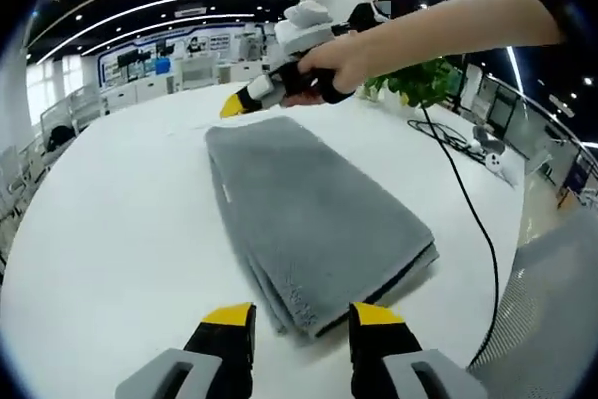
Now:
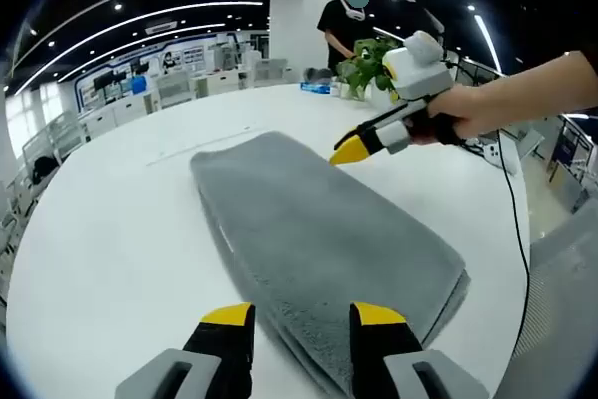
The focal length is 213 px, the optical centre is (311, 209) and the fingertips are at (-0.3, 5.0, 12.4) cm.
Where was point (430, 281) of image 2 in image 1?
[398, 248]
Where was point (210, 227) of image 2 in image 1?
[219, 200]
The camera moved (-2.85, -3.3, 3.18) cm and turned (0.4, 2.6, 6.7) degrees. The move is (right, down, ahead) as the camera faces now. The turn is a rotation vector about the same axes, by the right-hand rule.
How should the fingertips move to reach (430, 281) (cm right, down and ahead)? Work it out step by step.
In image 1: (398, 248)
Lens distortion: too large to triangulate
Estimated depth ≈ 16.6 cm
Right of the camera ≈ 11.0 cm
Down from the camera ≈ 6.7 cm
Offset = (right, down, depth) - fingertips = (11.0, 6.7, 16.6) - (-0.3, 5.0, 12.4) = (11.3, 1.7, 4.2) cm
Between the fingers? no
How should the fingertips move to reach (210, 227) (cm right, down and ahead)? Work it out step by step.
In image 1: (219, 200)
Lens distortion: too large to triangulate
Estimated depth ≈ 21.2 cm
Right of the camera ≈ -11.0 cm
Down from the camera ≈ 2.0 cm
Offset = (right, down, depth) - fingertips = (-11.0, 2.0, 21.2) - (-0.3, 5.0, 12.4) = (-10.7, -3.0, 8.8) cm
Between the fingers? no
